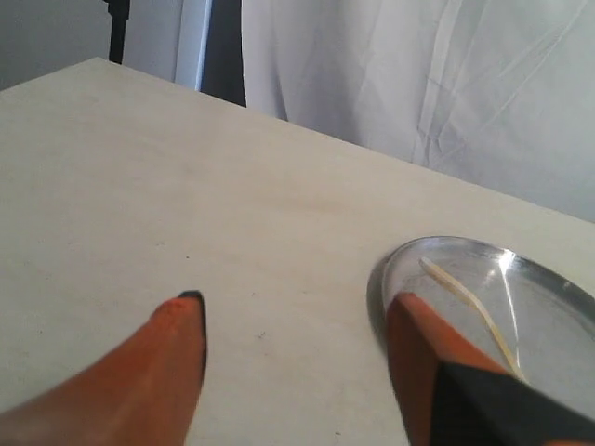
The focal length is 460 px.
In the left-right direction, the thin flexible stick @ (477, 305) is displaced from the claw by 6.6 inches right.
Measured against the claw, the plate @ (548, 310) lies right.
Looking down the gripper's axis, the fingertips are behind the plate @ (548, 310) by 11.2 inches.
Depth-wise, along the approach, the thin flexible stick @ (477, 305) lies in front of the fingers by 10.6 inches.
